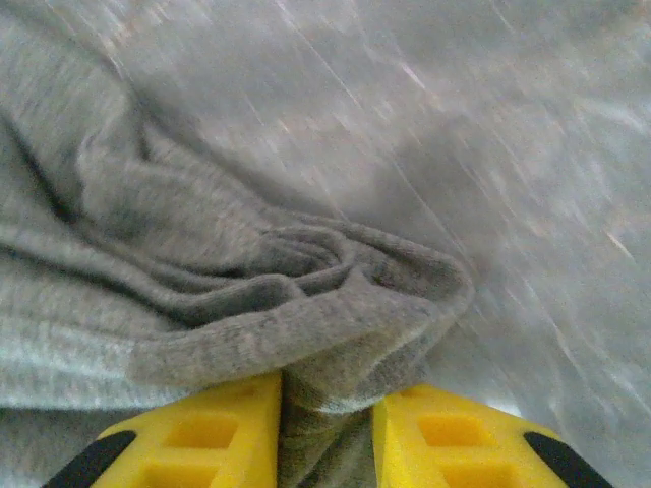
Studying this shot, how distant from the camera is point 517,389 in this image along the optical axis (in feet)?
0.351

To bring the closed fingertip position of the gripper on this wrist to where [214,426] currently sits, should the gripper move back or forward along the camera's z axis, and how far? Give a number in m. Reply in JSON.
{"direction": "back", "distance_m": 0.023}

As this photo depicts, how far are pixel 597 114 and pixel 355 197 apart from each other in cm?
6.1

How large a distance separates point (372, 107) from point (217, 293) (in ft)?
0.208

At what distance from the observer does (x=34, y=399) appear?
9.9 centimetres

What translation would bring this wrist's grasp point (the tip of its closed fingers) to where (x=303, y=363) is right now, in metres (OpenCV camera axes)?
(-0.006, -0.009, -0.010)

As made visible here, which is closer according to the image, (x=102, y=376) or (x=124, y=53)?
(x=102, y=376)

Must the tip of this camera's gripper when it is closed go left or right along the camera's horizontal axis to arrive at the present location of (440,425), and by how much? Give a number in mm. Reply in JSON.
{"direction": "right", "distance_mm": 20}

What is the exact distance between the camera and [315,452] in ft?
0.307

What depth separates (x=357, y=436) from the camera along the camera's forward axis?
97 millimetres

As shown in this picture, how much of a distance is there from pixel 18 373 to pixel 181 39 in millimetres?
99

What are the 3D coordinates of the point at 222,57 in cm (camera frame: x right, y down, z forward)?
(-3.0, -5.2, 11.1)

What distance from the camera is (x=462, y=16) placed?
0.096 metres

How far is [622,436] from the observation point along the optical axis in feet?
0.337

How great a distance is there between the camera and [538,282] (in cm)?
10.2

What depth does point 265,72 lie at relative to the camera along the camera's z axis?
109 mm

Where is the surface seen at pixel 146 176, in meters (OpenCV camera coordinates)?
(-0.052, -0.018, 0.112)

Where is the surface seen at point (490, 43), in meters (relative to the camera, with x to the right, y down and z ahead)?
(0.039, -0.048, 0.096)

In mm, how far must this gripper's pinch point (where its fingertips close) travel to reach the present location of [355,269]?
30

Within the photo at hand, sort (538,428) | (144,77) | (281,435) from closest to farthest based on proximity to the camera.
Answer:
(538,428)
(281,435)
(144,77)

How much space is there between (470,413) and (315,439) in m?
0.039

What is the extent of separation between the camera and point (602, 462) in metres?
0.105

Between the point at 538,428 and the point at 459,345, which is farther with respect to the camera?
the point at 459,345

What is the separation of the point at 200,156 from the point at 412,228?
0.065m

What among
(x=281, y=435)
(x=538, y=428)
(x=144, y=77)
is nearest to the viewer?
(x=538, y=428)

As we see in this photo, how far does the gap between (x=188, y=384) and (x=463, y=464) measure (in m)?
0.055

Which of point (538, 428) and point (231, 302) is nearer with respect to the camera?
point (538, 428)
